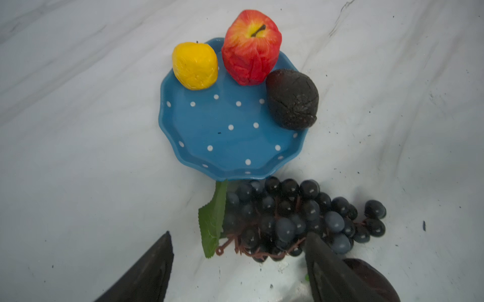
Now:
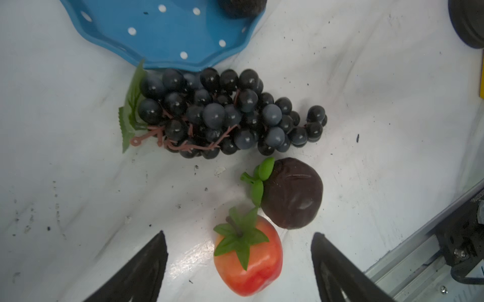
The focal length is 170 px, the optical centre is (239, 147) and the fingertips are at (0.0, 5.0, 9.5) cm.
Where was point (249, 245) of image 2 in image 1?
out of view
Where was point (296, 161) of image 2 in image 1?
[363, 267]
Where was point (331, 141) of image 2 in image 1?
[394, 231]
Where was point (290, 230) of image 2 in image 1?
out of view
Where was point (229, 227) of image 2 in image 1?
out of view
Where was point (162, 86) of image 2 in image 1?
[238, 200]
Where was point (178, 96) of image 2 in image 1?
[250, 206]
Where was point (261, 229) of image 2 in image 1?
out of view
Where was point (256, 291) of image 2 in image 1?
out of view
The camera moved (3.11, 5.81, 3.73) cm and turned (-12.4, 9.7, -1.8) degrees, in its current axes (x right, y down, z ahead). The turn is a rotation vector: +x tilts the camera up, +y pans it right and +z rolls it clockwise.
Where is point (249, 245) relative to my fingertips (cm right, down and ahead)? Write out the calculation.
Match in image 1: out of view, so can't triangulate
Estimated depth ≈ 12.9 cm
Right of the camera ≈ 0.7 cm
Down from the camera ≈ 7.0 cm
Offset = (right, down, depth) - fingertips = (0.7, 7.0, 12.9) - (0.0, 5.0, 9.5) = (0.7, 2.0, 3.4) cm
Would the fingertips close on that exact spot? no
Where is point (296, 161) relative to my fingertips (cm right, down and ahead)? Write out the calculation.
Match in image 1: (363, 267)
Lens distortion: small, but non-square pixels can throw off triangulation
Estimated depth ≈ 15.7 cm
Right of the camera = (x - centre x) * depth / focal length = (296 - 239) * 15.7 / 170 = 5.3 cm
Down from the camera = (y - centre y) * depth / focal length = (161 - 147) * 15.7 / 170 = 1.3 cm
Offset = (right, down, depth) - fingertips = (5.3, 1.3, 15.7) - (0.0, 5.0, 9.5) = (5.3, -3.7, 6.2) cm
Would the fingertips close on that exact spot? no
